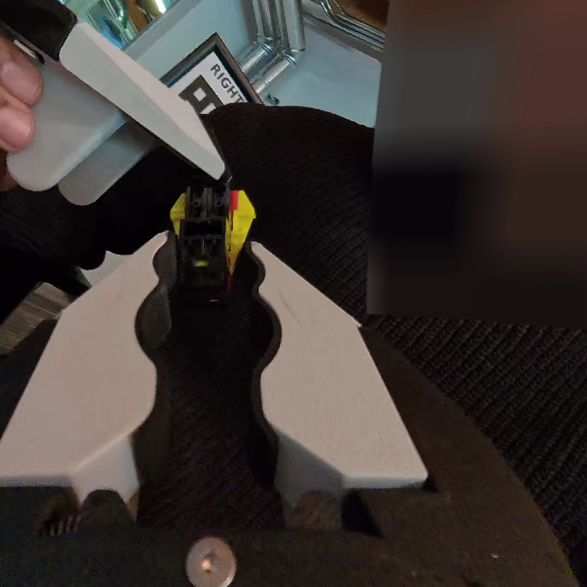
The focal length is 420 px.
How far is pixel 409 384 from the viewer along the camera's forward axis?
3.36 inches

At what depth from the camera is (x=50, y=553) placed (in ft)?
0.154

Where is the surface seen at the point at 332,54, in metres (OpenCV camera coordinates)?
(0.240, -1.770, 3.114)

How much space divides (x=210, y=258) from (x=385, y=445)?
0.275 ft

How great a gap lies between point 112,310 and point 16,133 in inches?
3.43

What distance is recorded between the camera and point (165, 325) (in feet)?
0.335

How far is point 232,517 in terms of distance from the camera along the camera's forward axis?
216 mm

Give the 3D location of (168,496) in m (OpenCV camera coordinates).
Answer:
(-0.064, 0.100, 0.202)

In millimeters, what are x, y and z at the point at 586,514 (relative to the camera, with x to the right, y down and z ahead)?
(121, 94, 210)

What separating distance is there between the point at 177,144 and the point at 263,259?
0.174 ft

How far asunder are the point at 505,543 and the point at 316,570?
0.091 ft

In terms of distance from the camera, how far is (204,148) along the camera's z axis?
0.137 meters

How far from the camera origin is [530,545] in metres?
0.064

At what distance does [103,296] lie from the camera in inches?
3.73

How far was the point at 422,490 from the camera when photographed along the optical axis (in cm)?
6.8

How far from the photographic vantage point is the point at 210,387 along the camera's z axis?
0.828ft
